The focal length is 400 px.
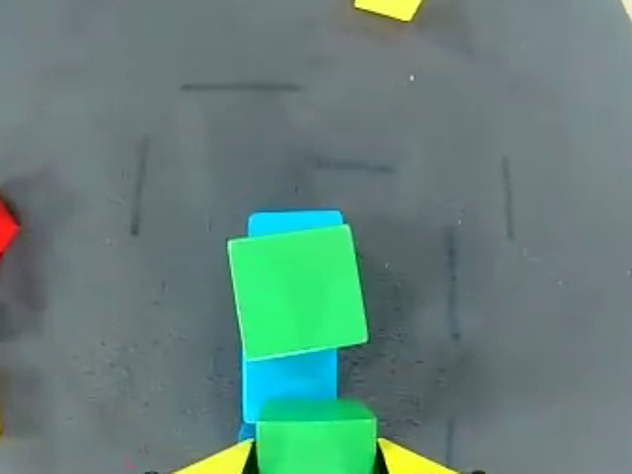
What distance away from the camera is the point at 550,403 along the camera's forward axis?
0.154 metres

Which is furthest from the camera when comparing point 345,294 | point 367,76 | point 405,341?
point 367,76

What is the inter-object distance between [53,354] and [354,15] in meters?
0.210

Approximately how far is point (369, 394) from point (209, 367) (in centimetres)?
6.3

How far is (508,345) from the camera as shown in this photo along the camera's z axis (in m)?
0.157

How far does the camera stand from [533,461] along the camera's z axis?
147 millimetres

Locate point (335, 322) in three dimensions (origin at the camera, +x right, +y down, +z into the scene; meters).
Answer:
(0.005, 0.020, 0.092)

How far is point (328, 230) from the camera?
0.315ft

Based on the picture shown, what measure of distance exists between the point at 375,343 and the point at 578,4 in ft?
0.974

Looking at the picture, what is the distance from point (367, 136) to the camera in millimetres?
168

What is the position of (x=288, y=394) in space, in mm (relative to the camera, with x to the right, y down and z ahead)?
(-9, 48, 115)

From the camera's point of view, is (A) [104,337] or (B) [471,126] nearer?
(A) [104,337]

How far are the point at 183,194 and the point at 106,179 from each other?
0.119 ft

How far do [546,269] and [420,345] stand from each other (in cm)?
7.5

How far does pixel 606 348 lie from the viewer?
0.536 ft

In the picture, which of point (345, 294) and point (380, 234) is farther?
point (380, 234)

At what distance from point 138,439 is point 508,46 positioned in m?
0.271

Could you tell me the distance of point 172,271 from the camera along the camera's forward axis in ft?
0.480

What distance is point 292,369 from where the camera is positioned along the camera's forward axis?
116 millimetres

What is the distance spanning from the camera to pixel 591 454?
0.495ft

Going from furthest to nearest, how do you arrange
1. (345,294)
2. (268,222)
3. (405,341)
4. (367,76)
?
(367,76) > (405,341) > (268,222) > (345,294)

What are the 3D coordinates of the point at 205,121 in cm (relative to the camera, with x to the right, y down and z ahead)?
(-4.6, -5.0, 16.1)

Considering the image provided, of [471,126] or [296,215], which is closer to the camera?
[296,215]
